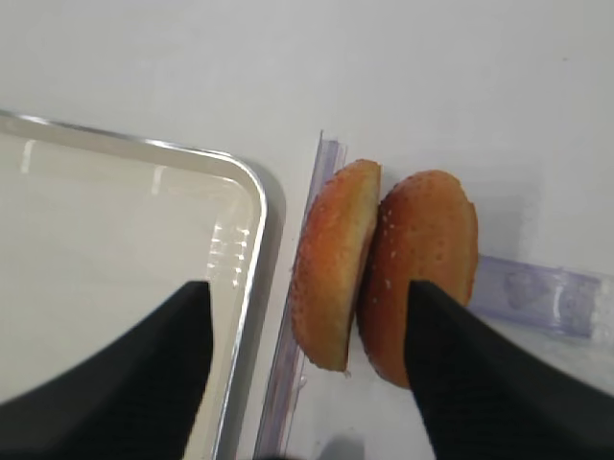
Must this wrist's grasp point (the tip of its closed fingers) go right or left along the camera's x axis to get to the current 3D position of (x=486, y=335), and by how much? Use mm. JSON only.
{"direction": "right", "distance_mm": 34}

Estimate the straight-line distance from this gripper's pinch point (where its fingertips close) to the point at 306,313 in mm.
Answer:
61

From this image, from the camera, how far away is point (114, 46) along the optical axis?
0.28 m

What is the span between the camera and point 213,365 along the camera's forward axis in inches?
10.43

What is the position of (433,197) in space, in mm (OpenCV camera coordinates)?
(48, -7, 184)

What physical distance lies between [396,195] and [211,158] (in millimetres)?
104

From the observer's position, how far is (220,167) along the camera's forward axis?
25.8 centimetres

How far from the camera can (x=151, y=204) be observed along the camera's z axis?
0.27 m

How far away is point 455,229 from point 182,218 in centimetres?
16.0

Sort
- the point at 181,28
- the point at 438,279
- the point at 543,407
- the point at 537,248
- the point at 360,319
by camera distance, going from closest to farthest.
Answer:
1. the point at 543,407
2. the point at 438,279
3. the point at 360,319
4. the point at 537,248
5. the point at 181,28

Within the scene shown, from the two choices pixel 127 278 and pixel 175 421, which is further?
pixel 127 278

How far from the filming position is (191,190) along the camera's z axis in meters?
0.27

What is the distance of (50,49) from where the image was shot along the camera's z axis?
0.28 meters

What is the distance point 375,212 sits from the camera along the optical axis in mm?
175

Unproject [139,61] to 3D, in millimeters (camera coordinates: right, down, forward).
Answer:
(-101, -91, 281)

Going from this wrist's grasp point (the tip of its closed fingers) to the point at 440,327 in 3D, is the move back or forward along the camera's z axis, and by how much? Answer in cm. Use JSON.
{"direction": "back", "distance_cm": 2.8}

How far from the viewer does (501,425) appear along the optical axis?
0.07m

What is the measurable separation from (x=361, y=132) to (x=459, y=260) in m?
0.12

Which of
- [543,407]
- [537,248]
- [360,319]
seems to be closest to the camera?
[543,407]

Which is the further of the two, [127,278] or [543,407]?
[127,278]

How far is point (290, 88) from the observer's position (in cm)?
27.5

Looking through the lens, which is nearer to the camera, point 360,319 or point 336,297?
point 336,297

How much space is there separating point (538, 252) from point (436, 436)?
0.621 feet

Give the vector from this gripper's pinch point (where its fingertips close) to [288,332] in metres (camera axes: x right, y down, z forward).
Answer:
(-0.012, 0.041, 0.143)

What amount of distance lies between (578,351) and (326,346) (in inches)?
6.27

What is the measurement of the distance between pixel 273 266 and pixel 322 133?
8.2cm

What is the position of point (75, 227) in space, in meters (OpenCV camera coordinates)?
(-0.136, 0.007, 0.273)
